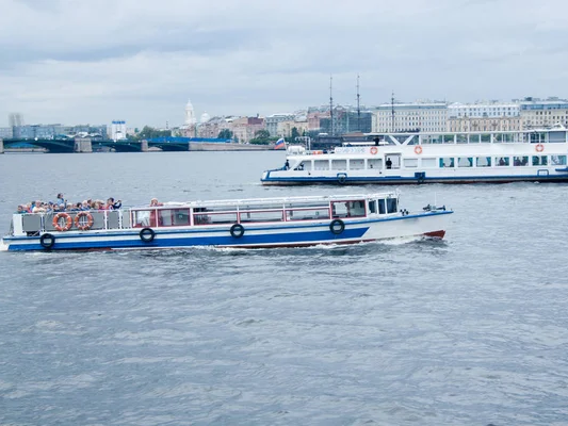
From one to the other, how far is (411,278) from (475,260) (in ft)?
14.8

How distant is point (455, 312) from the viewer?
2316cm

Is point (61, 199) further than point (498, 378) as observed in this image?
Yes

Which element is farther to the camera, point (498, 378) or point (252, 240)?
point (252, 240)

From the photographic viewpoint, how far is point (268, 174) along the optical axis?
7193 cm

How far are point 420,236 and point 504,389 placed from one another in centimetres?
1774

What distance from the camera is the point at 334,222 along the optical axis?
3401cm

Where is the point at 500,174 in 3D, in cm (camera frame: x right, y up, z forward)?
(1747, 314, 6912)

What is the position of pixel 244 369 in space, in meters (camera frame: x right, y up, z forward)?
(-0.87, -3.43, 18.78)

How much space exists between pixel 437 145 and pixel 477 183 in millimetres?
4641

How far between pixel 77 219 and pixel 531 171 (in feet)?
146

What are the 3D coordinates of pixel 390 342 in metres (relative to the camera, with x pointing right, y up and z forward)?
(2.55, -3.10, 20.48)

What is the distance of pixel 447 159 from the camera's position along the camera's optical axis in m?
69.9

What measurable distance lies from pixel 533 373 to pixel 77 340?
35.8ft

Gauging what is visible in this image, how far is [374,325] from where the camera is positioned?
2202 centimetres

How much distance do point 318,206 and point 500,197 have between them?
26346 mm

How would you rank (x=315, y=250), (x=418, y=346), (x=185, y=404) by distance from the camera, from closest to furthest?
(x=185, y=404)
(x=418, y=346)
(x=315, y=250)

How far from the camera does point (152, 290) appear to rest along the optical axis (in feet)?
88.3

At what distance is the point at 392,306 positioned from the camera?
2404 centimetres

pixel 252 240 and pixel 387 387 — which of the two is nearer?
pixel 387 387

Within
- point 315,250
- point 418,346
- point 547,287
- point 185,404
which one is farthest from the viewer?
point 315,250

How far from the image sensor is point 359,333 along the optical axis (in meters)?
21.3

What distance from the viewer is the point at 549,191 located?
203 ft
